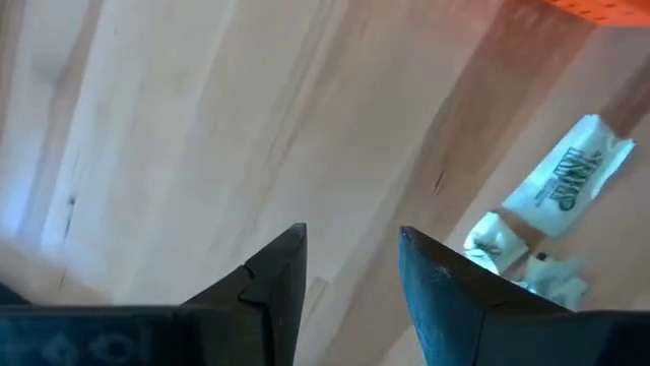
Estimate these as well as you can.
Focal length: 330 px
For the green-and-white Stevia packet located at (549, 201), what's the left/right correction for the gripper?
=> right by 111 mm
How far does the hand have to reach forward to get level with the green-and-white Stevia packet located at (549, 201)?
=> 69 mm
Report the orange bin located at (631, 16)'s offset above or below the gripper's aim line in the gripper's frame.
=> up by 77 mm
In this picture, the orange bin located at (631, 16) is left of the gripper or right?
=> right
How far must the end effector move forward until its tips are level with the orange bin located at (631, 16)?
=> 68 mm
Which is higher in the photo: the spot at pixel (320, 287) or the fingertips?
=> the fingertips
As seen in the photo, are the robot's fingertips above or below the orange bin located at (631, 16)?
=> below
